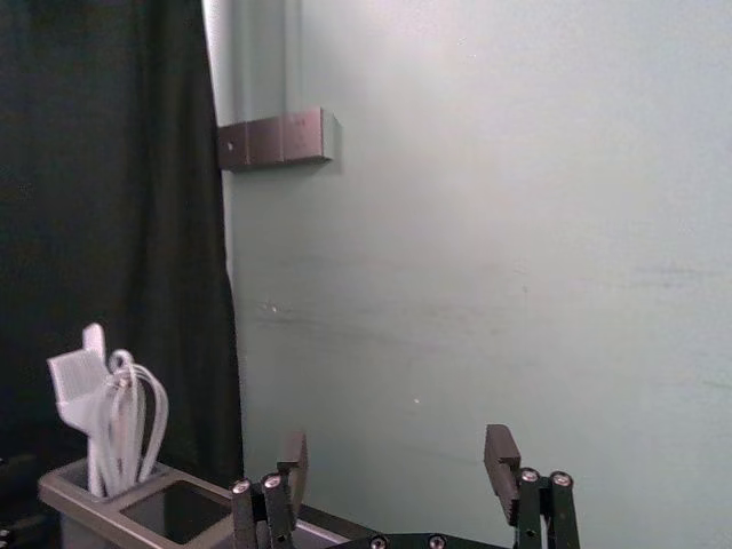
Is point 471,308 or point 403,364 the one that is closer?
point 471,308

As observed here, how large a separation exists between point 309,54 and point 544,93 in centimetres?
43.8

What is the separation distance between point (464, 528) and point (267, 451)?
0.449 metres

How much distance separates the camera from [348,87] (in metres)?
0.807

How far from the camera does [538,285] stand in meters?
0.682

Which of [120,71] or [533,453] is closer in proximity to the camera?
[533,453]

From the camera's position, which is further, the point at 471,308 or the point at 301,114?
the point at 301,114

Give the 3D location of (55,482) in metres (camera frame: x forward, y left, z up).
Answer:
(0.306, 0.212, -0.142)

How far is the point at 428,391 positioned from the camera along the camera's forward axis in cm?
78.7

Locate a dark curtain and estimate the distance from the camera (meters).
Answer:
[110, 195], 0.817 meters

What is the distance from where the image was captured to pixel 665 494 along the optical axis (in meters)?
0.621

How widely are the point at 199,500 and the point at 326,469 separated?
664 mm

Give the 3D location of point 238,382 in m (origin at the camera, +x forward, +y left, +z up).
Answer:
(1.002, 0.282, -0.239)

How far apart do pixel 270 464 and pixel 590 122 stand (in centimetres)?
89.8

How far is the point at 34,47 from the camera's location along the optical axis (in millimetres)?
722

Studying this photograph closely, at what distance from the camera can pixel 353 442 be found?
874 millimetres

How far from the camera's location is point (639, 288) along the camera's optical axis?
0.616 metres

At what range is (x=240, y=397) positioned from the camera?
1.018m
